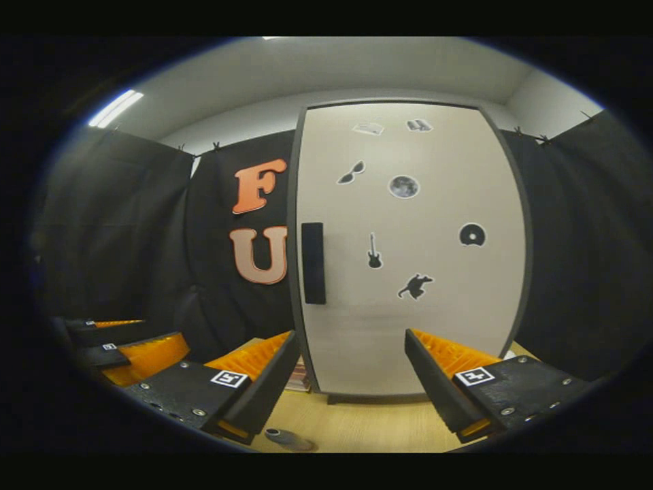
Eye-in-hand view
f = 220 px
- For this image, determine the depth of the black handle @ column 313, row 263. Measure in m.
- It's 0.252 m away.
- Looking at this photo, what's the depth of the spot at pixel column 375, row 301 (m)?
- Maybe 0.245 m.
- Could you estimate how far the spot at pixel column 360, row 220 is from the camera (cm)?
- I'd estimate 24.5 cm.
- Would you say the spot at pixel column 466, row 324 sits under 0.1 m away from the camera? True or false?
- False.
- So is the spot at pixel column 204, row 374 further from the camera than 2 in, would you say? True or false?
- True.
